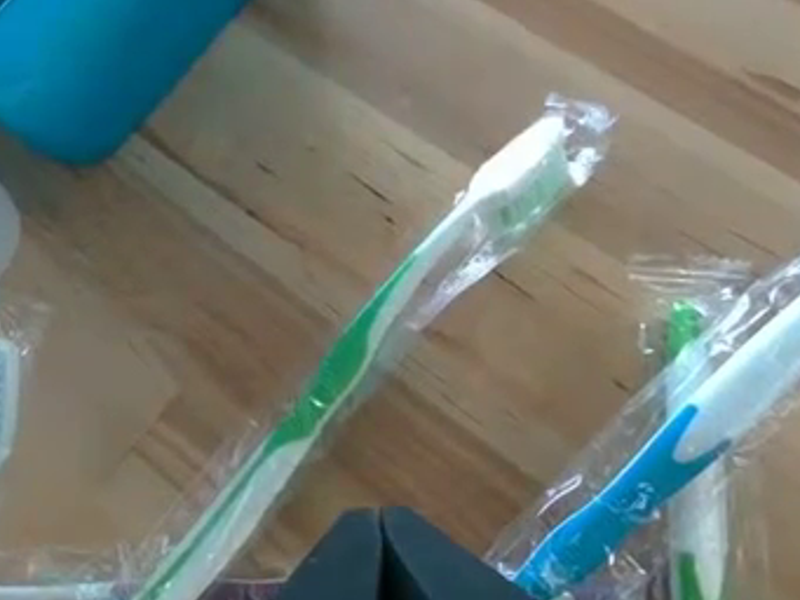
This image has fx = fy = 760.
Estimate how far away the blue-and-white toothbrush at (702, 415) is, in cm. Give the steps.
Real size ~ 1.4 cm
Endpoints: (686, 399), (730, 444)
Apparent size = sqrt((730 - 686)**2 + (444 - 399)**2) = 63 px
Depth = focal length * real size / apparent size = 760 * 1.4 / 63 = 16.9 cm
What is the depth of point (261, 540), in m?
0.193
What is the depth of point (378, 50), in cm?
21.8
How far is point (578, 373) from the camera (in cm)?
19.0
